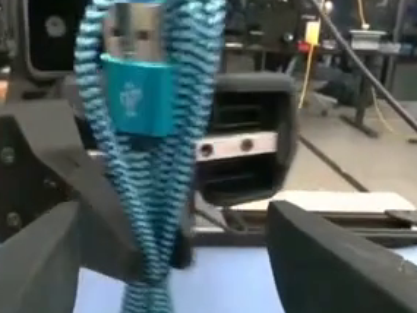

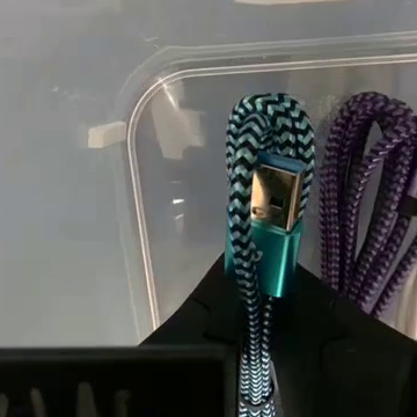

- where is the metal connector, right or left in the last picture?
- right
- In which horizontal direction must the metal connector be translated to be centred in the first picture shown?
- right
